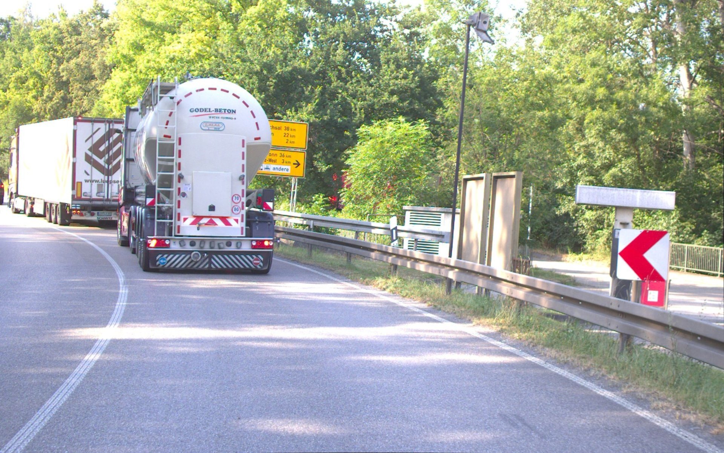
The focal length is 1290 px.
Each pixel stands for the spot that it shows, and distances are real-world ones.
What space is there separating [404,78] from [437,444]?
46.8 metres

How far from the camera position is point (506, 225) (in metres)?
21.5

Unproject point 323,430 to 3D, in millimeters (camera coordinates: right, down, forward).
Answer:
(-234, 1354, 8467)

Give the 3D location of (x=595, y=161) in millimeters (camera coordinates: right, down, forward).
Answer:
(9885, -2532, 54075)

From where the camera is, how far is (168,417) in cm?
889

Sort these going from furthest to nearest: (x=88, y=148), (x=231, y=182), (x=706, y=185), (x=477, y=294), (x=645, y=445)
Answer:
(x=706, y=185), (x=88, y=148), (x=231, y=182), (x=477, y=294), (x=645, y=445)

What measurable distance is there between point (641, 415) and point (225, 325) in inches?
269

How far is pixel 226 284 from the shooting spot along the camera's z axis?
22211 mm

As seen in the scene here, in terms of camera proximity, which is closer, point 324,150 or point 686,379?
point 686,379

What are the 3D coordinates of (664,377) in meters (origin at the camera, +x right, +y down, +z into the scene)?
(2.57, 1.30, 10.90)

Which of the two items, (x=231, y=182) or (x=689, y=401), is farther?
(x=231, y=182)

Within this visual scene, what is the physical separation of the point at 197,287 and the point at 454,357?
9.16 meters

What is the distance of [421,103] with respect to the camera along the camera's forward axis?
55298mm

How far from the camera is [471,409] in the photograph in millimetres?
9563

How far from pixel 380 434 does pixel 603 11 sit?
175 feet

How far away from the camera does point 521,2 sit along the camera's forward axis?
66005mm

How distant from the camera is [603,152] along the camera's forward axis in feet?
179

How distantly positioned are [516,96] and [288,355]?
27.6 meters

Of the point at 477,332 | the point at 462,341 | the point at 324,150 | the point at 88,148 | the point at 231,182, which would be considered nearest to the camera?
the point at 462,341

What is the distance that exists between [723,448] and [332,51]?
158ft

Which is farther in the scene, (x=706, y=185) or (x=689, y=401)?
(x=706, y=185)

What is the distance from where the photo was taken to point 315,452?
7738mm

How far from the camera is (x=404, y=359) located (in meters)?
12.4
